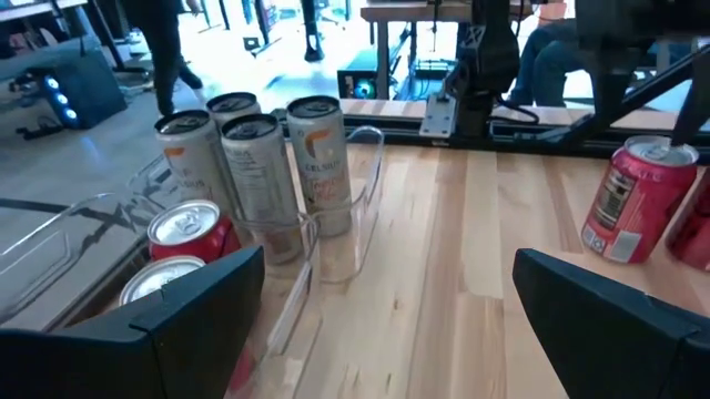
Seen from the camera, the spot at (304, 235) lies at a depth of 0.41m.
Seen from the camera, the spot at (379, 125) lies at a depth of 0.67m.
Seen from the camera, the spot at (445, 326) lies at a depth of 0.34m.
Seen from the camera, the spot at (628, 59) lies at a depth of 0.33m.
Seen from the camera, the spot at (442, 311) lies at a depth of 0.35m.
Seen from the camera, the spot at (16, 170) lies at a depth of 2.36m.
